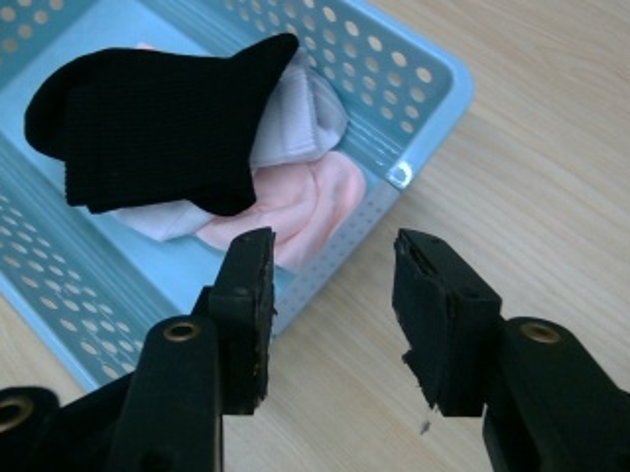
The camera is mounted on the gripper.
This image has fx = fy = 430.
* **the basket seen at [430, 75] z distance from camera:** 0.206 metres
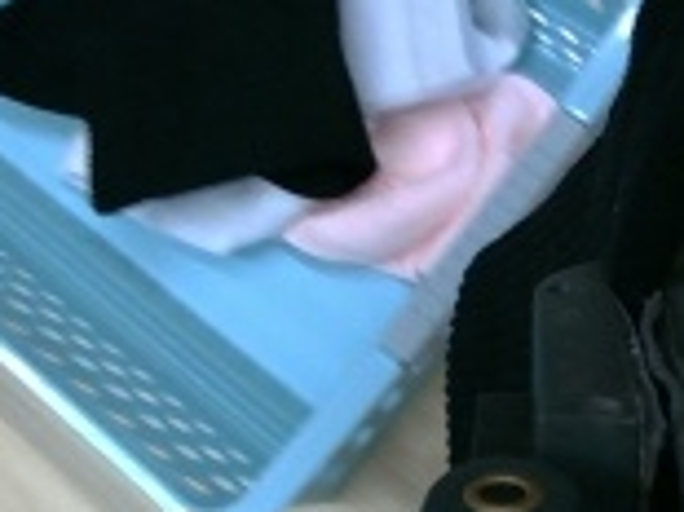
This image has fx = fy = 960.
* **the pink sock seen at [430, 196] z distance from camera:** 0.323 metres
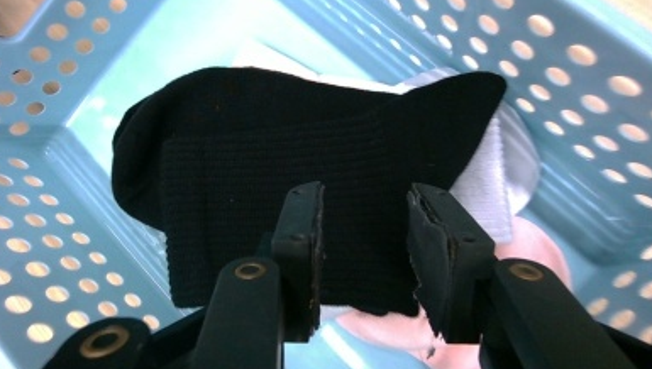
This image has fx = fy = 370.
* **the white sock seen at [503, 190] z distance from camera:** 0.146 metres
